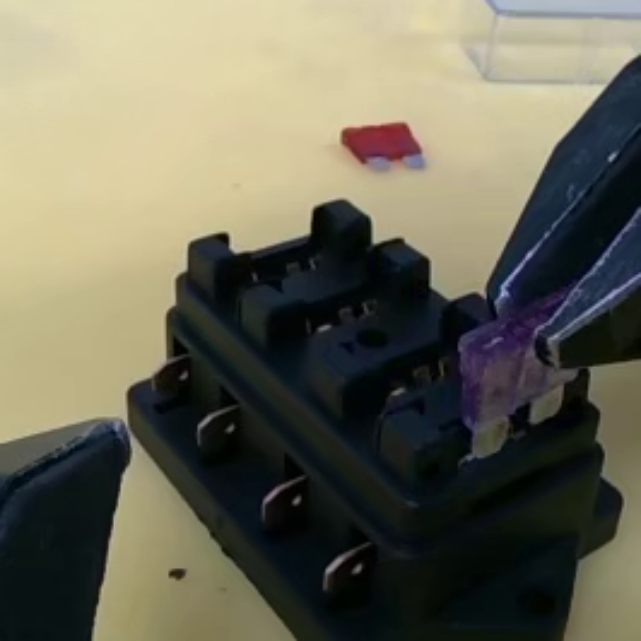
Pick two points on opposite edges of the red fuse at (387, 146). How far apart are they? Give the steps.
True size ≈ 2.0 cm
Edge pixels: (346, 149), (418, 144)
Size in pixels = √((418 − 346)² + (149 − 144)²) = 72 px
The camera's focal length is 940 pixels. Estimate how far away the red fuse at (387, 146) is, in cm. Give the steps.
Distance from the camera = focal length × true size / size in pixels = 940 × 2.0 / 72 = 26.1 cm
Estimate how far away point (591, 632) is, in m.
0.129
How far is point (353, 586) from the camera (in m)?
0.125
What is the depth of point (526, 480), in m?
0.123
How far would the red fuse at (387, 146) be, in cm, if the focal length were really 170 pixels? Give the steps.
Distance from the camera = focal length × true size / size in pixels = 170 × 2.0 / 72 = 4.7 cm
